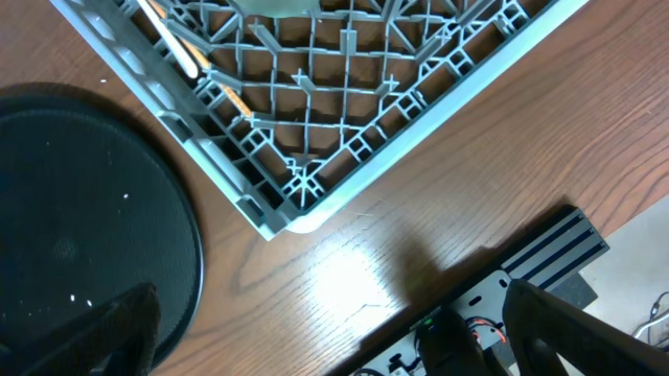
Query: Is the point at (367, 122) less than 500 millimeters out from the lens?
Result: Yep.
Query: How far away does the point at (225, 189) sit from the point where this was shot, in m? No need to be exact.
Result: Approx. 0.29 meters.
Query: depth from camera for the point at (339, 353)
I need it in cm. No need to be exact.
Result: Approx. 42 centimeters.
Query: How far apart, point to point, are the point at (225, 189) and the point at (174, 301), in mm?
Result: Approx. 209 millimeters.
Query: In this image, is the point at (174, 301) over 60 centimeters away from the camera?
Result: Nope.
